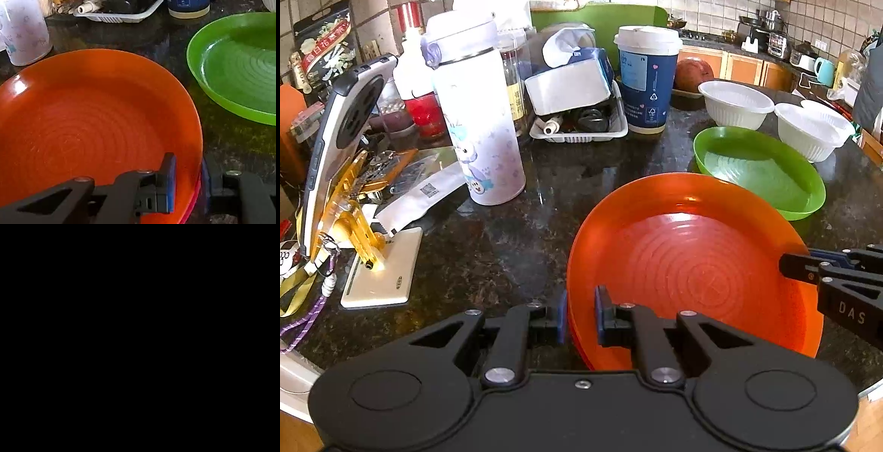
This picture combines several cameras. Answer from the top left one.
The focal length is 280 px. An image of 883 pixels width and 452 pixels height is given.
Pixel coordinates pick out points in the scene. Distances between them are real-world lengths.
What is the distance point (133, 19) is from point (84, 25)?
0.279 feet

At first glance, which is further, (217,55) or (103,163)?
(217,55)

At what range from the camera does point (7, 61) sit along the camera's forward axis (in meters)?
0.389

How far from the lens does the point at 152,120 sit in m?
0.190

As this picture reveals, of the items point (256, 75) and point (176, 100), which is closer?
point (176, 100)

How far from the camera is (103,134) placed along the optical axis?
197 mm

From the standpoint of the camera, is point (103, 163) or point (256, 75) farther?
point (256, 75)

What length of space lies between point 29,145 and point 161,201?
0.454 feet

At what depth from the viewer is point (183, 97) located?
0.177 metres

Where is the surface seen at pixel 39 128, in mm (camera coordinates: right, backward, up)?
(-77, -211, -13)

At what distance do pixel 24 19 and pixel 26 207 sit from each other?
0.316 metres

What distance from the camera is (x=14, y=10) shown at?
1.048ft

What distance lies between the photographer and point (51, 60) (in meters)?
0.226

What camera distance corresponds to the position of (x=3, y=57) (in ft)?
1.315

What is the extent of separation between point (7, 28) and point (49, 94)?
170 mm

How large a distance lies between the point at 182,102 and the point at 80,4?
32.8 centimetres

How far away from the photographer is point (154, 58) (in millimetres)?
323

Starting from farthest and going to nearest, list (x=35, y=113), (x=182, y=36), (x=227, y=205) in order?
(x=182, y=36) → (x=35, y=113) → (x=227, y=205)

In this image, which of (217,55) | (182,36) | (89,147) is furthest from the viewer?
(182,36)

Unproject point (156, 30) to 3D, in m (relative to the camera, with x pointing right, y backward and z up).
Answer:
(0.023, -0.373, 0.110)

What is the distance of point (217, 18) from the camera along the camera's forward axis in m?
0.376

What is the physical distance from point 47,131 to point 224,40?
22.2cm

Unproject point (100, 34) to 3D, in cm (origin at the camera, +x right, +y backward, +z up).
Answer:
(-5.5, -39.4, 10.9)
